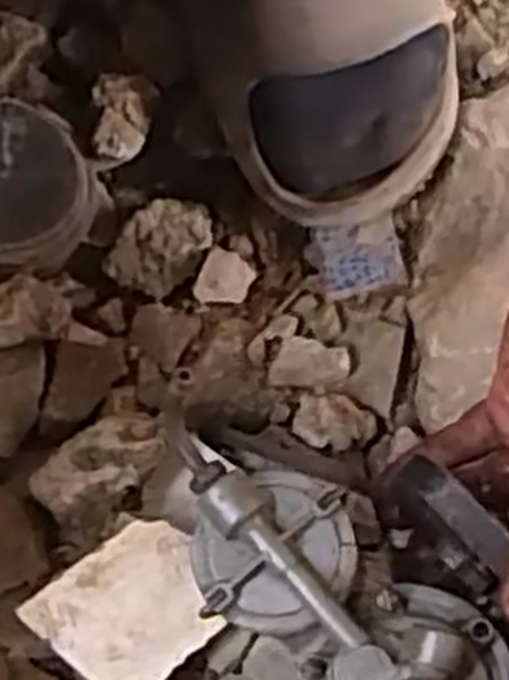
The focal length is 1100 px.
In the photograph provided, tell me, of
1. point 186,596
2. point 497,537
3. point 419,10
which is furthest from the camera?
point 419,10

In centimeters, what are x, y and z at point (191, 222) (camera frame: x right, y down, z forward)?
(-2.8, -5.4, 53.8)

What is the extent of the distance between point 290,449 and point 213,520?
127mm

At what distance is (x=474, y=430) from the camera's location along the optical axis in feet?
1.494

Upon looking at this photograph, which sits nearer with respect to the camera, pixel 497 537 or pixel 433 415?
pixel 497 537

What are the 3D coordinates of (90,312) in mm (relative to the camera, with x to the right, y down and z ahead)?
(-77, -12, 545)

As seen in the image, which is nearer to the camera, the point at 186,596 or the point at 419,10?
the point at 186,596

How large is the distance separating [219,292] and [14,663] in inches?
7.57

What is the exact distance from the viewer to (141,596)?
1.502 ft

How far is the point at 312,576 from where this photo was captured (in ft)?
1.186

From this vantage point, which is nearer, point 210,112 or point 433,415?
point 433,415

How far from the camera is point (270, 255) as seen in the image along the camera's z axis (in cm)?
54.8

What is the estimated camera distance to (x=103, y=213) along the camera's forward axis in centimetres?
55.0

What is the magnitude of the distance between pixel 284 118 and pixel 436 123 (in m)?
0.071

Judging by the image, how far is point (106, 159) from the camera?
1.768 feet

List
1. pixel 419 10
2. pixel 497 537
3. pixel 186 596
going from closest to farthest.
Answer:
pixel 497 537 → pixel 186 596 → pixel 419 10

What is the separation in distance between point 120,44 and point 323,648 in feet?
1.052

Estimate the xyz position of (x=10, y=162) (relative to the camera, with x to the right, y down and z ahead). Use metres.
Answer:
(-0.107, -0.078, 0.523)

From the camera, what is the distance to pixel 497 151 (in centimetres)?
53.0

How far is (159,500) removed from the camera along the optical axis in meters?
0.492

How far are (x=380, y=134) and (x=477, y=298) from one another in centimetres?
8.6

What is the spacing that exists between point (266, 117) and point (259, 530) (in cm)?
22.2

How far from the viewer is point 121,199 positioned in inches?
21.69
